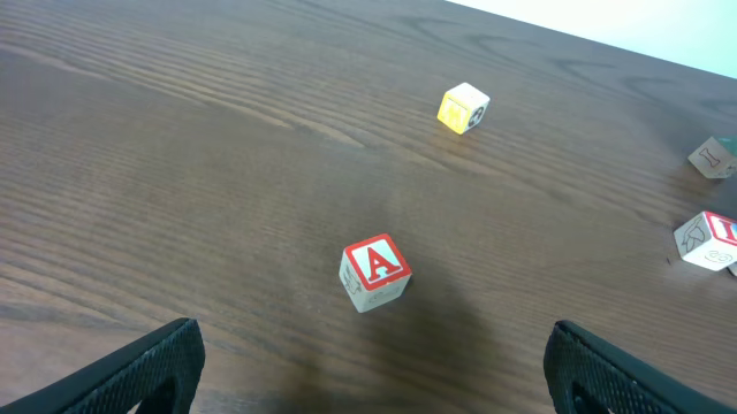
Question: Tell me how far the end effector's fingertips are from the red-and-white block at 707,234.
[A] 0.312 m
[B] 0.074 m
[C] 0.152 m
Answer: [A] 0.312 m

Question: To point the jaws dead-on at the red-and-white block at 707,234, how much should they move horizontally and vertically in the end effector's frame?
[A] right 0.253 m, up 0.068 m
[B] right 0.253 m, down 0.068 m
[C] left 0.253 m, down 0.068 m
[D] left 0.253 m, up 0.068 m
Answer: [B] right 0.253 m, down 0.068 m

